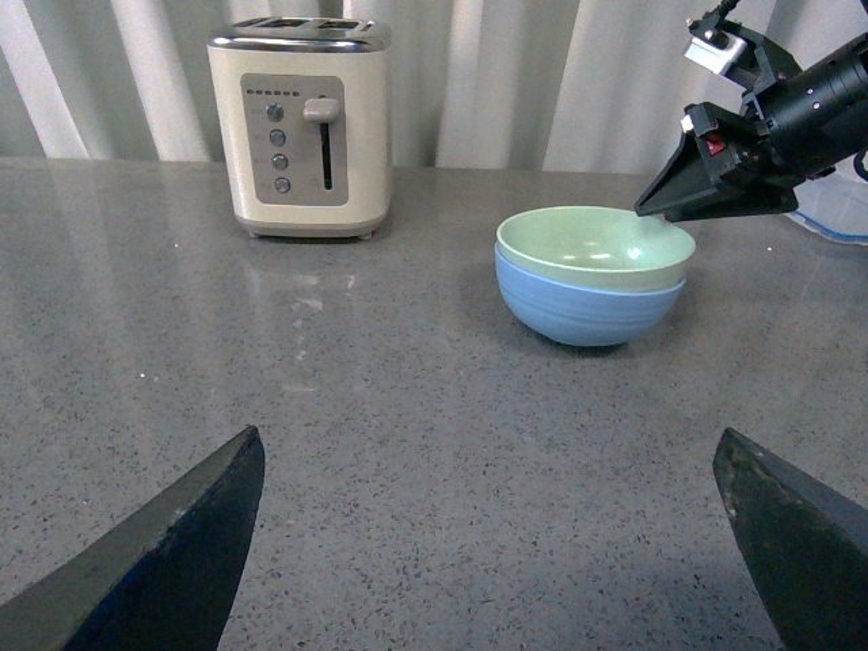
**Test item: indicate whether the blue bowl located at (574, 315) is located left or right of the gripper. Answer in JSON.**
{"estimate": "right"}

**I need to center on the green bowl located at (574, 244). Shift left or right? Answer in JSON.**
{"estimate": "right"}

**How far does the hand have to reach forward to get level with the green bowl located at (574, 244)? Measure in cm. Answer in JSON.**
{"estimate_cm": 34.0}

**how far in front of the tool tip is the blue bowl located at (574, 315), along the approach
Measure in cm. Answer in JSON.**
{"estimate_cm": 22.0}

